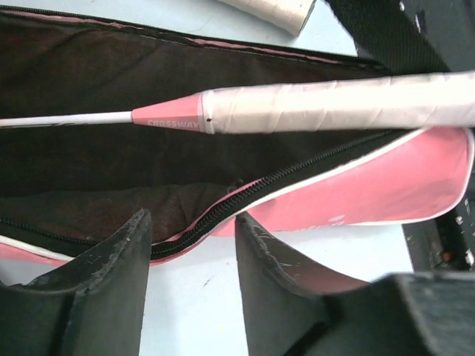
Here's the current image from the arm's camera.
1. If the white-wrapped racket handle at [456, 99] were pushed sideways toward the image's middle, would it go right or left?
Left
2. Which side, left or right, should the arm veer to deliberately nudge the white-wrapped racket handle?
Right
